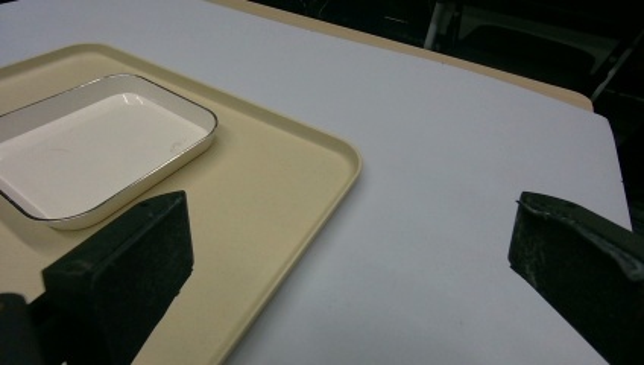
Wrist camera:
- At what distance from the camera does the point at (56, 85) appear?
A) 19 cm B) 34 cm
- B) 34 cm
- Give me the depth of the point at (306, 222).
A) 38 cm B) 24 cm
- B) 24 cm
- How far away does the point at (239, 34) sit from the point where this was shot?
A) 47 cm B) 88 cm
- A) 47 cm
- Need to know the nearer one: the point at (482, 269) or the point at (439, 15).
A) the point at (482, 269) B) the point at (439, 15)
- A) the point at (482, 269)
